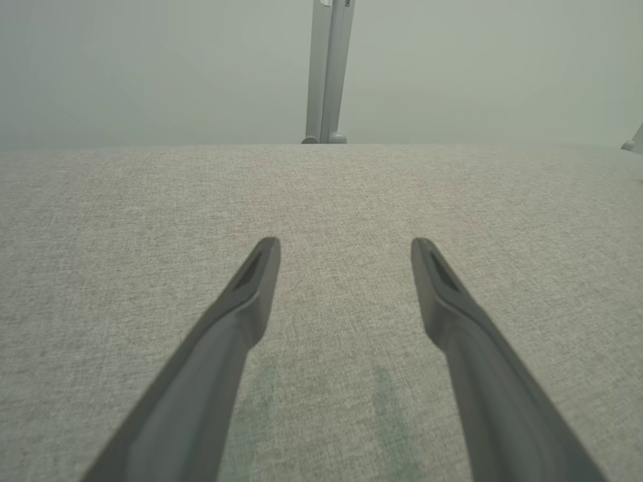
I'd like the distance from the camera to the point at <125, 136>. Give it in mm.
561

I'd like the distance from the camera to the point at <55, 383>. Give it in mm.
123

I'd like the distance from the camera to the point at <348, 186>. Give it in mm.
253

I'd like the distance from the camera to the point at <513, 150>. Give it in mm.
377

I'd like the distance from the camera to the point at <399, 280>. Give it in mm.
177

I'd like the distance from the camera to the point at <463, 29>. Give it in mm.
597

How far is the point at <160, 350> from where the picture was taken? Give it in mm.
137

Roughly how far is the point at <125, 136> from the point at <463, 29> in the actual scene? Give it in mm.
651

